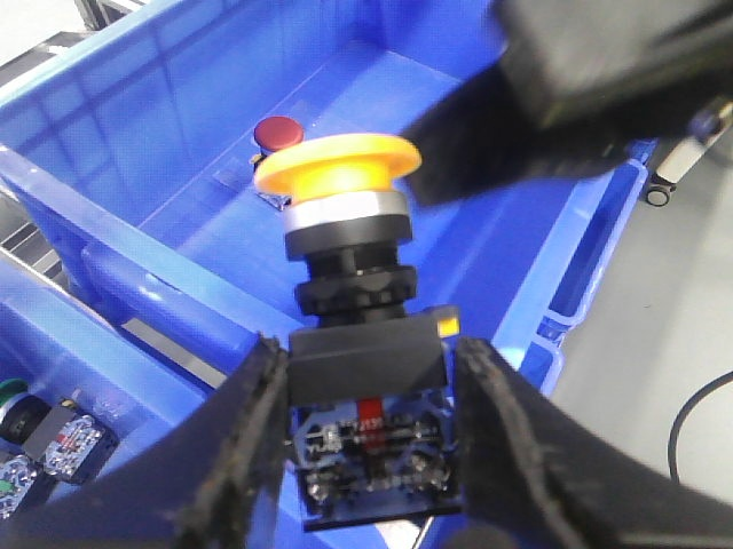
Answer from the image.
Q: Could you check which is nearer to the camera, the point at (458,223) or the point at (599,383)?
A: point at (458,223)
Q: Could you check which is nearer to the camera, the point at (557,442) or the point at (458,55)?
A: point at (557,442)
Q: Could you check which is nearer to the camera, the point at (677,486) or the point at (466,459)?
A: point at (677,486)
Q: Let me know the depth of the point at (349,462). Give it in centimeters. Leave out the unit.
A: 12
